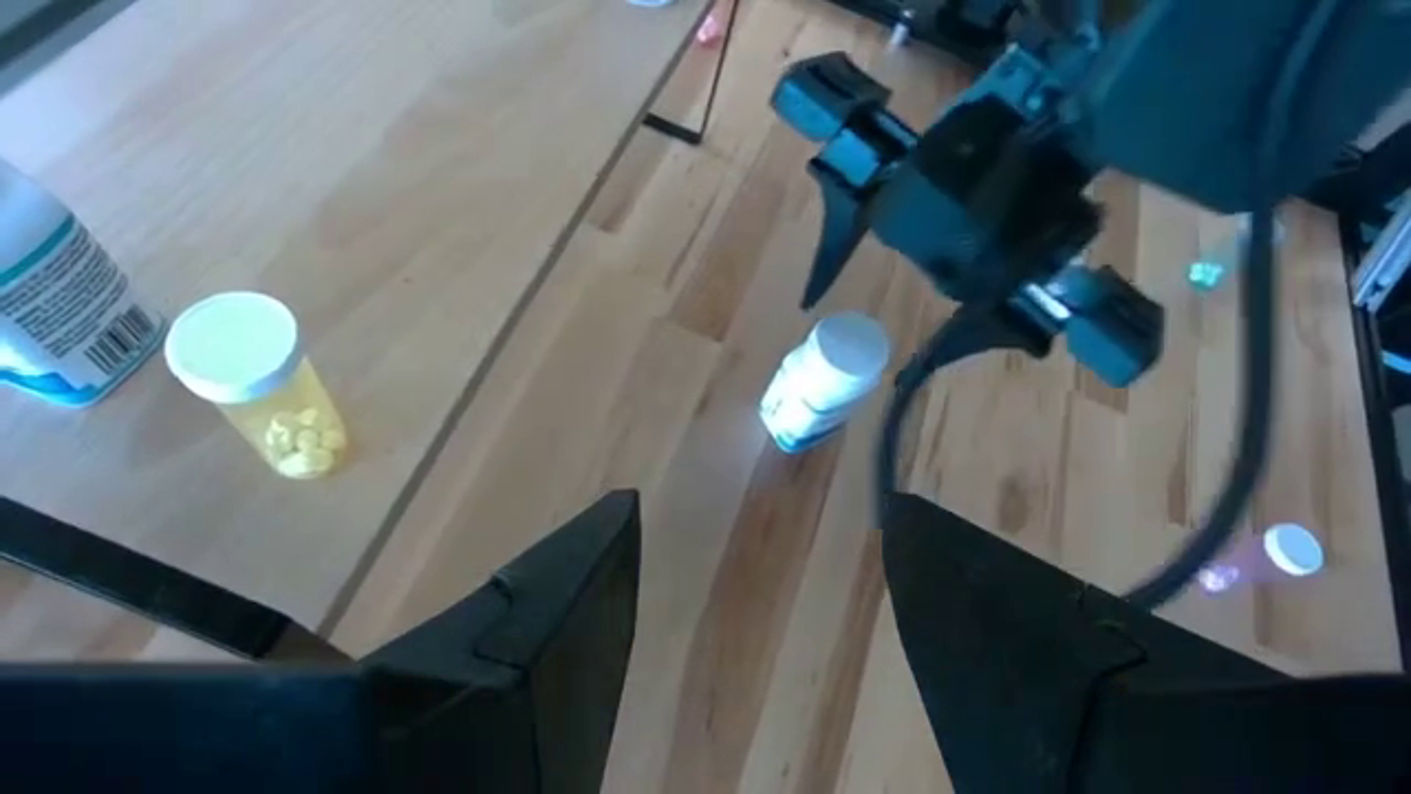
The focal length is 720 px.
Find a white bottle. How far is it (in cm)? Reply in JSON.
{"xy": [830, 371], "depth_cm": 34.2}
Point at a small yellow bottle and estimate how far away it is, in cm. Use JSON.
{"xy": [237, 360], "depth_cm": 15.7}
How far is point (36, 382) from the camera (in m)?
0.191
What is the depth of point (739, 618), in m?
0.361
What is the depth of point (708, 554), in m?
0.373
